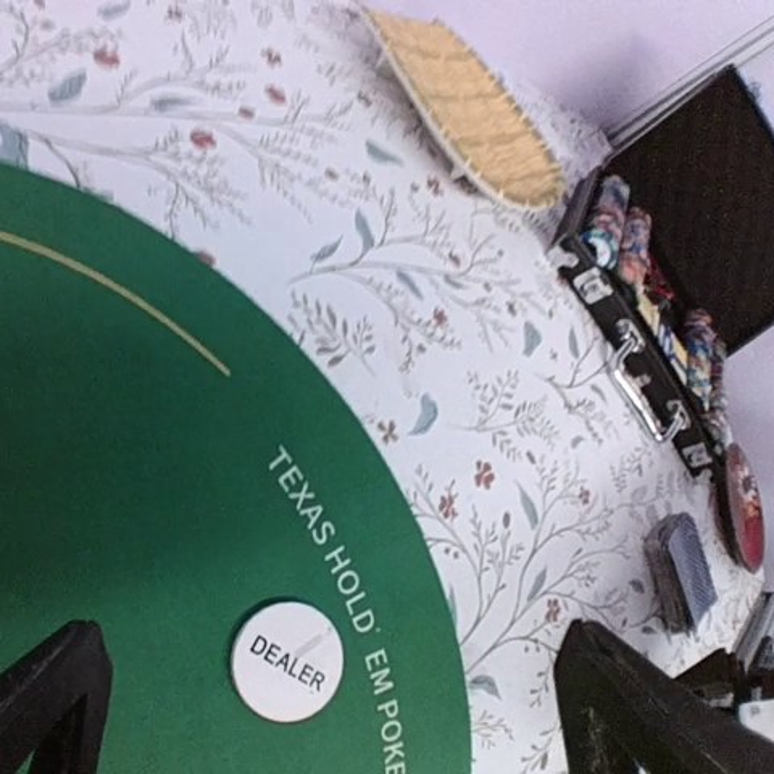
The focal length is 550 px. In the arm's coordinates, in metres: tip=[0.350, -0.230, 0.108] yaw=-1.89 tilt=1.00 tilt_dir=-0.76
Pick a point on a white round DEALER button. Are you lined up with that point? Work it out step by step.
White round DEALER button: at (287, 652)
Spot straight below the gripper: (168, 629)
Gap right in the image ≈ 0.047 m
Gap up in the image ≈ -0.008 m
Image right, in the arm's axes = (cos(yaw), sin(yaw)) = (cos(-1.89), sin(-1.89)) = (-0.314, -0.949)
Image up, in the arm's axes = (-sin(yaw), cos(yaw)) = (0.949, -0.314)
Move = gap right × image right + gap up × image up = 0.047 × (-0.314, -0.949) + (-0.008) × (0.949, -0.314) = (-0.022, -0.042) m
New position = tip + move = (0.350, -0.230) + (-0.022, -0.042) = (0.328, -0.272) m
Length of the move = √((-0.022)² + (-0.042)²) = 0.047 m
Lined up (within 0.02 m)? 0.047 ≥ 0.02, so no
